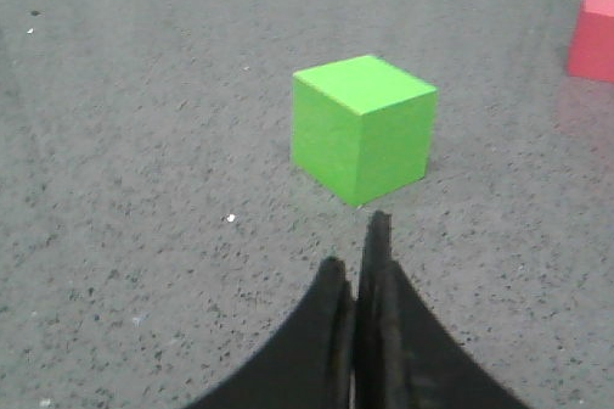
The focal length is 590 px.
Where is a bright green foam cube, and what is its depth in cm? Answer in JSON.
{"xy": [361, 113], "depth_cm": 30.7}
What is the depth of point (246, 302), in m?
0.270
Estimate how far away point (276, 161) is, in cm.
37.1
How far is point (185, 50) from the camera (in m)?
0.503
